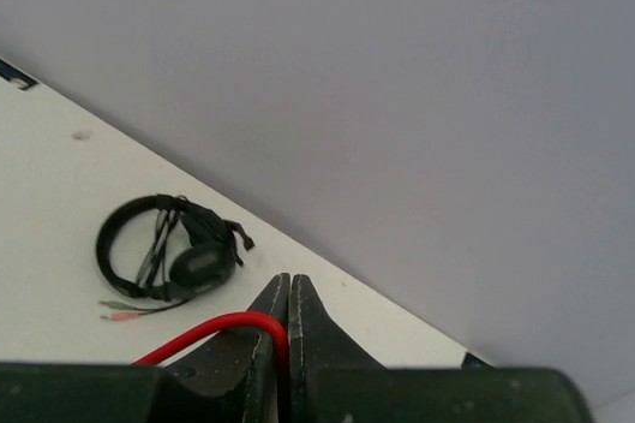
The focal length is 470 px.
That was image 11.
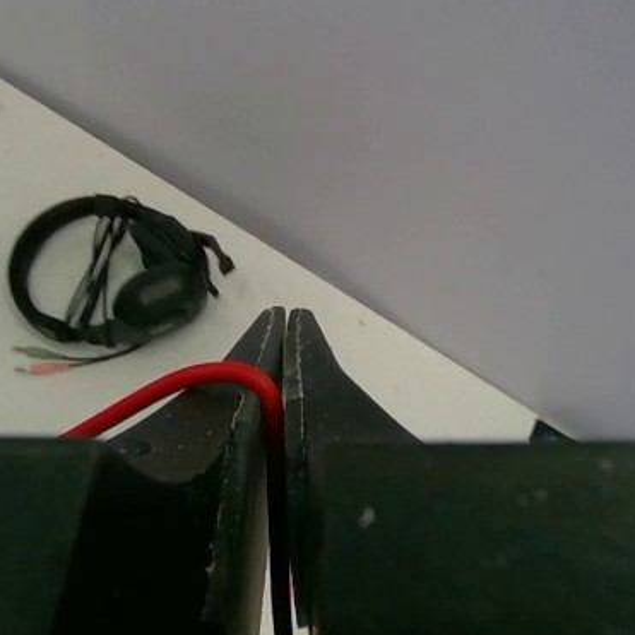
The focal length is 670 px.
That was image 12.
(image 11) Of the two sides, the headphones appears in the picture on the left.
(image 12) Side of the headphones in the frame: left.
